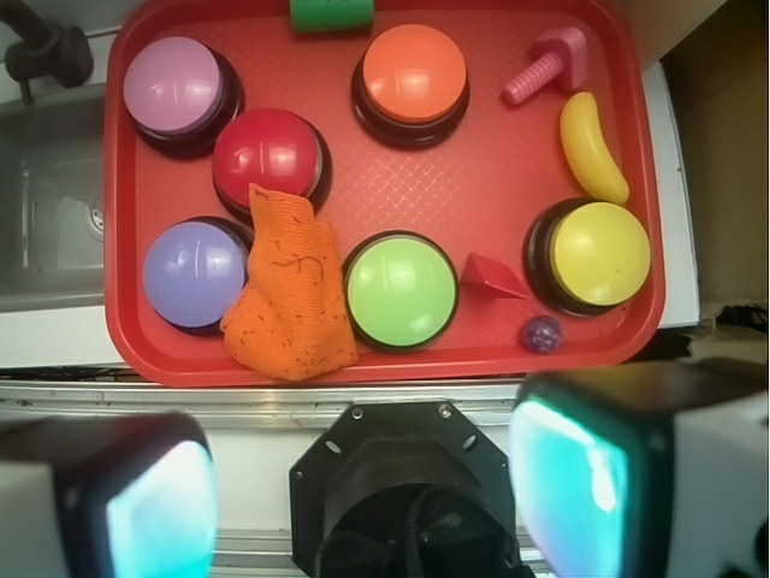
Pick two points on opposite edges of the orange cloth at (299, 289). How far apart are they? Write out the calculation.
True size ≈ 10.4 cm
Opposite edges: (280, 378), (316, 217)
Apparent size = sqrt((316 - 280)^2 + (378 - 217)^2) = 165 px
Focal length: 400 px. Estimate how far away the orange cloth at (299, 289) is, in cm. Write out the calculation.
Depth = focal length * true size / apparent size = 400 * 10.4 / 165 = 25.2 cm
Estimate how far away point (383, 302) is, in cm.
25.8
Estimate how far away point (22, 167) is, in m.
0.306
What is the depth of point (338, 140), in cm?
29.5
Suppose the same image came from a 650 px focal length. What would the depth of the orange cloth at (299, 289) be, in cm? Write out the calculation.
Depth = focal length * true size / apparent size = 650 * 10.4 / 165 = 41.0 cm
